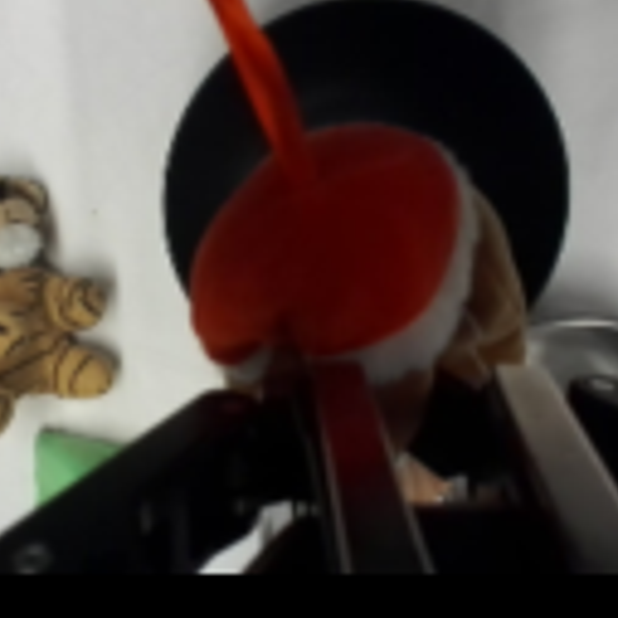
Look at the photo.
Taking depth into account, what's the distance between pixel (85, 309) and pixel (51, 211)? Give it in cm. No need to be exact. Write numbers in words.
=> Seven centimetres.
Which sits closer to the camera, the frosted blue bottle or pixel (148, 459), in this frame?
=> Frosted blue bottle not visible.
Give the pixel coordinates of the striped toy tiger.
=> (7, 304)
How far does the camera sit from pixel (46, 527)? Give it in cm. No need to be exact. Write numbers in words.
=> Eight centimetres.
